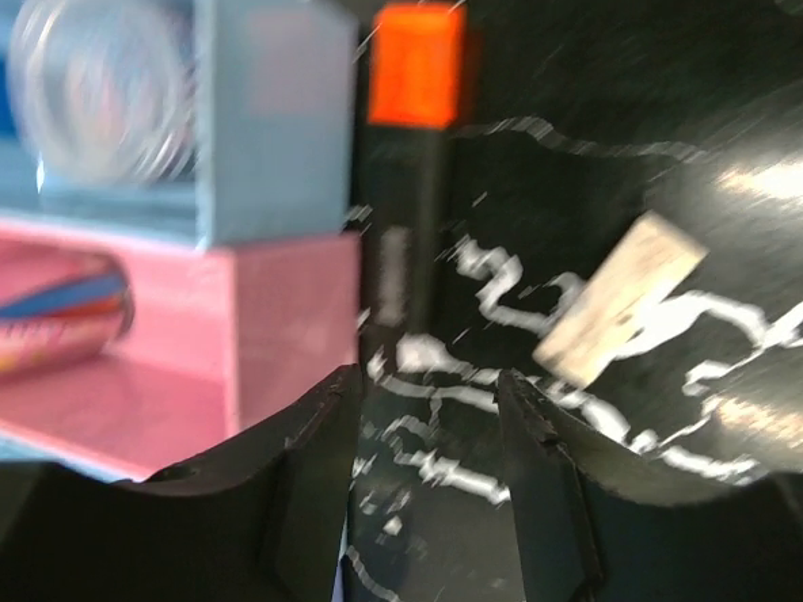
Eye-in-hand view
**Question:** Given the gripper's current pointing direction, how far ahead of the fingertips is the end light blue bin at pixel <276, 69>? Don't use digits.
**Answer:** sixty-one millimetres

**Question:** How far forward of the tool tip is the orange highlighter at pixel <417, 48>, along the tool axis? Don't use digits.
**Answer:** eighty-one millimetres

**Question:** Say whether the arm needs to shift left or right to align with the end light blue bin at pixel <276, 69>.
**Answer:** left

**Question:** How far sideways must you move the gripper to be aligned with the orange highlighter? Don't use digits.
**Answer:** left: four millimetres

